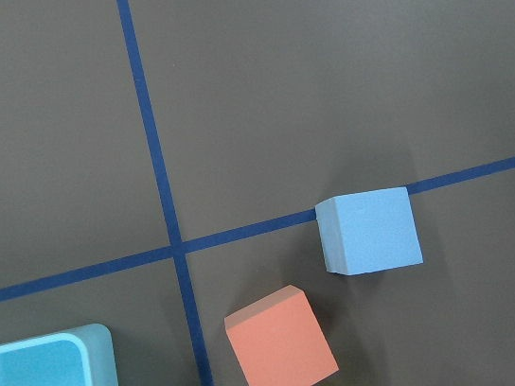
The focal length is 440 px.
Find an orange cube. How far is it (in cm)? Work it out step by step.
Pixel: (280, 343)
Edge pixels: (239, 363), (320, 326)
Span in the image = √((320 - 239)² + (363 - 326)²) = 89 px
Real span ≈ 6.3 cm
Depth = focal length × real span / span in the image = 440 × 6.3 / 89 = 31.1 cm
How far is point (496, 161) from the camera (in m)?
0.420
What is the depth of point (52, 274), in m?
0.359
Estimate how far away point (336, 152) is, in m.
0.405
